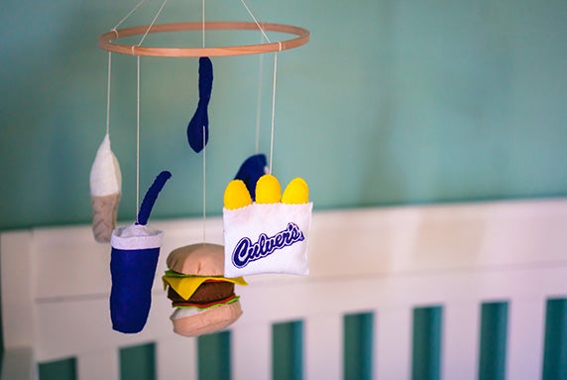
In reality, the felt food ornament at (134, 266) is 5 cm wide.
The length of the felt food ornament at (134, 266) is about 19 cm.
The real-world width of the felt hamburger at (200, 290) is close to 9 cm.
Measured end to end, the wooden hoop at (203, 51) is approximately 24 cm.
The z-distance from the camera to the yellow cheese slice at (194, 283) is 150 cm.
